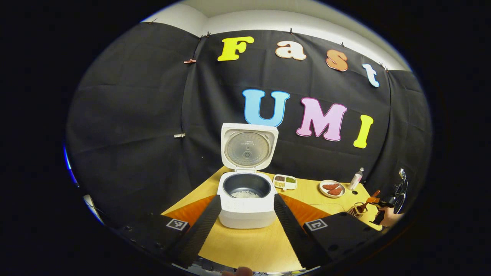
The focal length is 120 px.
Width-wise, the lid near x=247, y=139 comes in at 229 mm.
